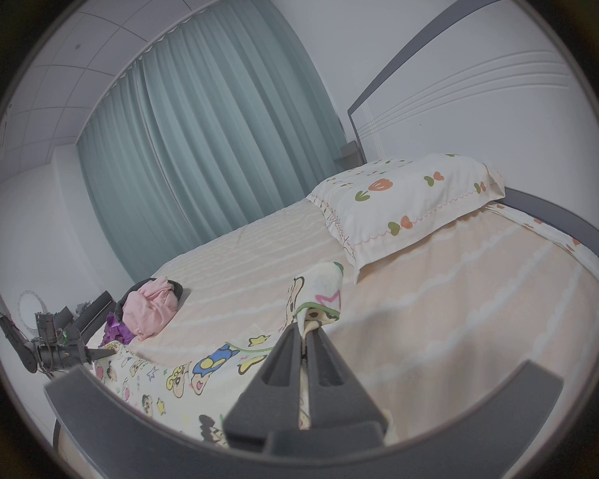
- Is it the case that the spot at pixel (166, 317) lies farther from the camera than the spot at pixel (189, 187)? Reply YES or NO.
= NO.
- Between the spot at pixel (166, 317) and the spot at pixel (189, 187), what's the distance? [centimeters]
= 137.3
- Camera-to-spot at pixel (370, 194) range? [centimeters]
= 28.0
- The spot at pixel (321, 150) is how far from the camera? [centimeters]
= 127.1
